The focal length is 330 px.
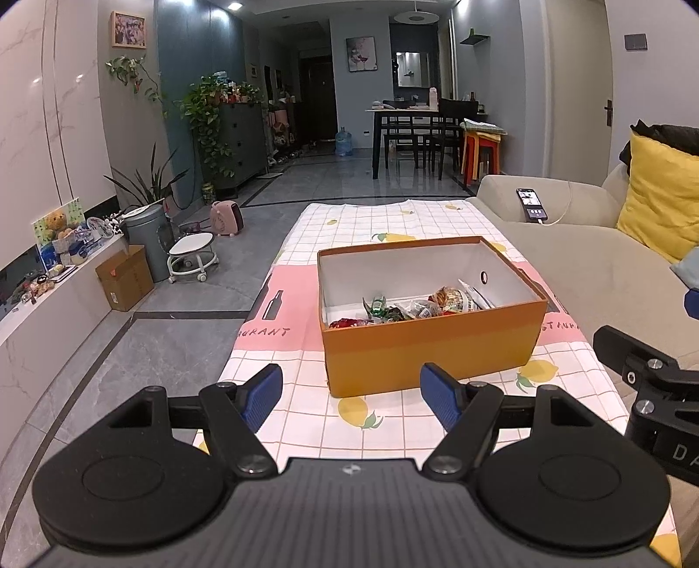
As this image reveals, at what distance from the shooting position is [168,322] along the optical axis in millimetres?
1257

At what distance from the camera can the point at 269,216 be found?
2.350 m

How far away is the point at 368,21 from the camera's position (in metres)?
3.711

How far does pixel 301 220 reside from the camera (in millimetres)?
1022

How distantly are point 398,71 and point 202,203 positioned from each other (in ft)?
12.255

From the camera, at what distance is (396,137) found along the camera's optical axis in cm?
353.8

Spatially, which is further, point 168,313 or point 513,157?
point 513,157

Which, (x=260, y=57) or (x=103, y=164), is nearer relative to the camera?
(x=103, y=164)

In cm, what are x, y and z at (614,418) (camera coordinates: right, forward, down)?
(35.8, 30.8, 17.3)

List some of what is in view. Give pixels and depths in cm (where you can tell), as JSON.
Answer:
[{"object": "orange cardboard box", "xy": [433, 354]}, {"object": "cardboard carton", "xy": [125, 278], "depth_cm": 133.0}, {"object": "small wheeled stool", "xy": [192, 258], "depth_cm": 162.6}, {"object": "pink-and-white checked cloth", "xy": [393, 227], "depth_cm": 90.3}, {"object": "beige sofa", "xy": [612, 271], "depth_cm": 62.2}, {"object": "charging phone", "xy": [532, 205], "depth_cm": 95.2}]

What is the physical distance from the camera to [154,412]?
0.243 ft

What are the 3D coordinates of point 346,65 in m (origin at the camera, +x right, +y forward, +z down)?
(-0.082, 4.146, -3.478)

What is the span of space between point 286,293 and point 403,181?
9.075 feet

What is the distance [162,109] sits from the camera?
6.546ft

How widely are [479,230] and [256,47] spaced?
486.8 centimetres

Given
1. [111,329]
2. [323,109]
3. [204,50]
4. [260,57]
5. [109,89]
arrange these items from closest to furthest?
[111,329], [109,89], [204,50], [260,57], [323,109]

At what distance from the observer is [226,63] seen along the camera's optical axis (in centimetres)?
291.5

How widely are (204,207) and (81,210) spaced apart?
148.9cm
